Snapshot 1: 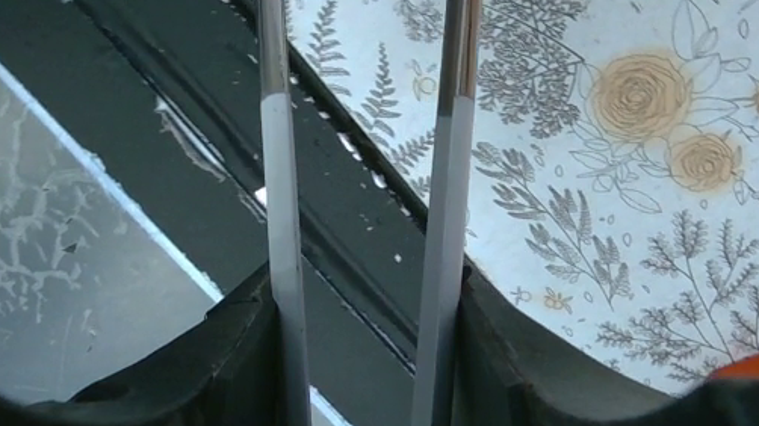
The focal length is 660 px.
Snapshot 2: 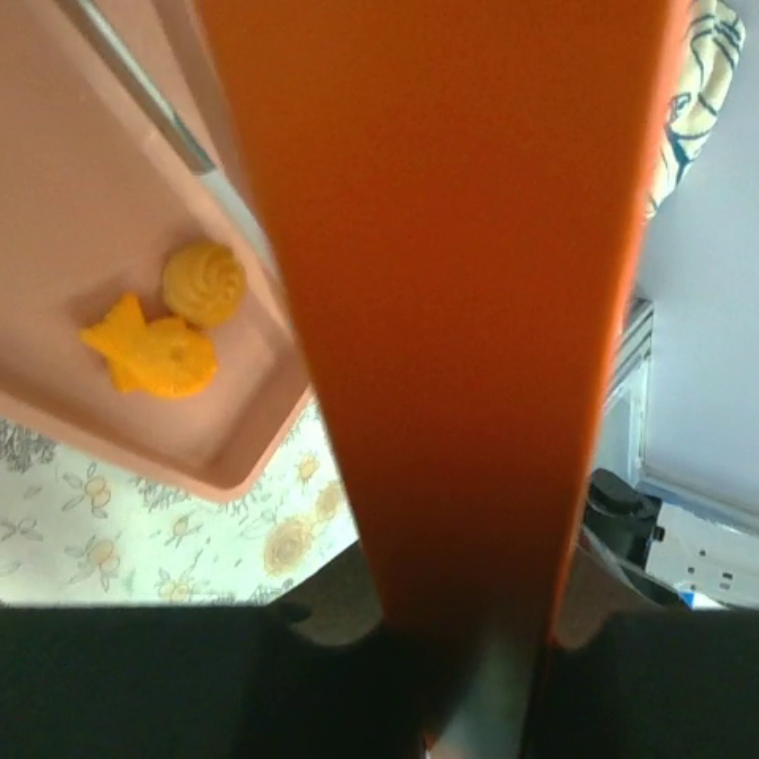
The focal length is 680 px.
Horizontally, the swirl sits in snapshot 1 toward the right.
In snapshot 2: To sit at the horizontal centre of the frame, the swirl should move right.
